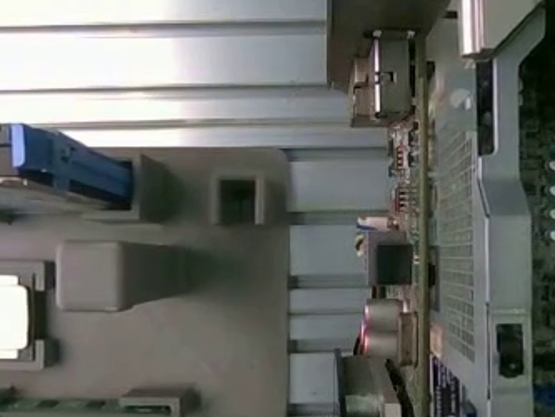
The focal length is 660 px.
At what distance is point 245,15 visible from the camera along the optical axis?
0.421 m

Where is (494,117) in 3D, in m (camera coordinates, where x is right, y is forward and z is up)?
(0.085, 0.253, 0.035)

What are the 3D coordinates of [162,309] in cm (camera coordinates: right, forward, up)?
(-7.0, 40.7, -6.2)

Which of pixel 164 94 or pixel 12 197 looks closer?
pixel 12 197

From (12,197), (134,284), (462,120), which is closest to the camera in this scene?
(462,120)

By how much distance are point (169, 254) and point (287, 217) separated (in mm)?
78

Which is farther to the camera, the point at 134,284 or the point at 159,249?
the point at 159,249

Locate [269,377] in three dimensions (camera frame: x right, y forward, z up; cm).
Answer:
(-0.5, 39.9, -10.4)

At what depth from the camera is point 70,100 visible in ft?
1.411

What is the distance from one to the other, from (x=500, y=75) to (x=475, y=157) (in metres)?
0.033

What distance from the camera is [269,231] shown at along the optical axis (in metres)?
0.405

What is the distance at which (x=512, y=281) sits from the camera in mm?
231

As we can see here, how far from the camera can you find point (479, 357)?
0.242 meters

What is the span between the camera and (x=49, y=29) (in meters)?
0.435

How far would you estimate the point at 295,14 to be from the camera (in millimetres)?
418

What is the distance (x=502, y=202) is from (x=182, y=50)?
0.830 feet

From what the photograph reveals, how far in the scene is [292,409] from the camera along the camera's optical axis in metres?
0.400

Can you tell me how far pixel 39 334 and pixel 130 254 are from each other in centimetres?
16.1

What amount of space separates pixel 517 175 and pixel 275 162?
186 mm

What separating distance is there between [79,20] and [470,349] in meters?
0.318

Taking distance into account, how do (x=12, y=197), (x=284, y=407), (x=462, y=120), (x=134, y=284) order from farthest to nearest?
(x=284, y=407), (x=12, y=197), (x=134, y=284), (x=462, y=120)

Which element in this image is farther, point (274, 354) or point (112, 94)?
point (112, 94)

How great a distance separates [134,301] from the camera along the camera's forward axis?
28.4cm
